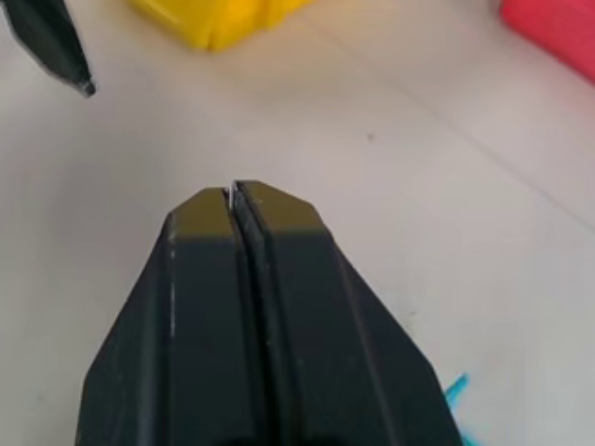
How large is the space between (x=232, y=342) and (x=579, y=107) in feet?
1.21

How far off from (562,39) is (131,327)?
1.283 ft

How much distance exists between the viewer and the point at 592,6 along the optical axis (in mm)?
390

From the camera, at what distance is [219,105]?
13.96 inches

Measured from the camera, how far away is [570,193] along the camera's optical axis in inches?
14.02

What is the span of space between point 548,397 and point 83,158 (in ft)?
0.69

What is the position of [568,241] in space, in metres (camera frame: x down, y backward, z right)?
(0.007, -0.339, 0.118)

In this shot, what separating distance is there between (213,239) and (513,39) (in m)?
0.39

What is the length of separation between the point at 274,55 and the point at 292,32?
2.3 centimetres

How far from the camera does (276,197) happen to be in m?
0.09

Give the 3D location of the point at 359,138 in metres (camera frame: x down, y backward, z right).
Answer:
(-0.042, -0.359, 0.030)

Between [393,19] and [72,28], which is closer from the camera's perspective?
[72,28]

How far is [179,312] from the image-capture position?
6.6 centimetres

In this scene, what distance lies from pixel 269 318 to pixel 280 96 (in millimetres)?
308

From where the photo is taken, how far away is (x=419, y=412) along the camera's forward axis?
0.06 m

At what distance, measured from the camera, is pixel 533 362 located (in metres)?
0.30

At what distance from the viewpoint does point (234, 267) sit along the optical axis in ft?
0.24

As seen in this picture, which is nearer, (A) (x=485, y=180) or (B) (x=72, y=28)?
(B) (x=72, y=28)

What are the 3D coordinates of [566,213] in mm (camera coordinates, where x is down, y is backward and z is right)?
(-5, -349, 121)

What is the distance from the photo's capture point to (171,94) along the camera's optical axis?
13.87 inches
